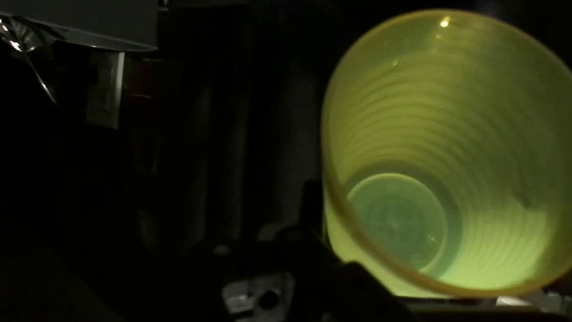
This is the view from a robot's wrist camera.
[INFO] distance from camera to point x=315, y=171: 26.9 cm
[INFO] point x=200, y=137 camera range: 37.7 cm
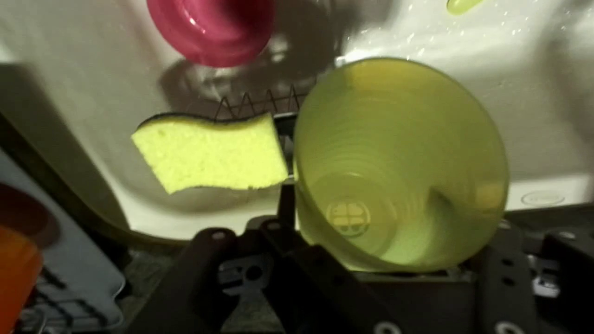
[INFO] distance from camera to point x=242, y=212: 31.4 cm
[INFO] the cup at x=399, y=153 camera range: 17.2 cm
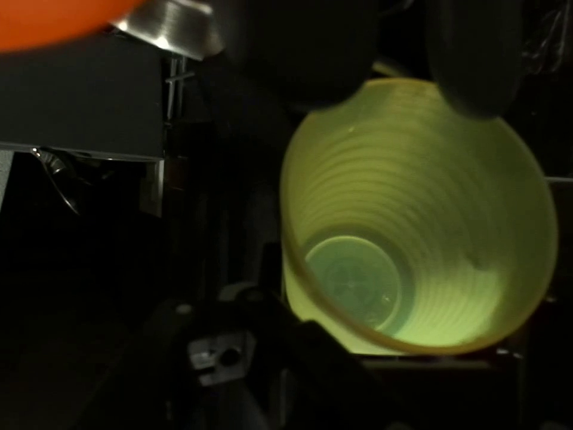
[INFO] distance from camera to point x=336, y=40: 8.3 cm
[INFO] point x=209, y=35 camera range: 18.3 cm
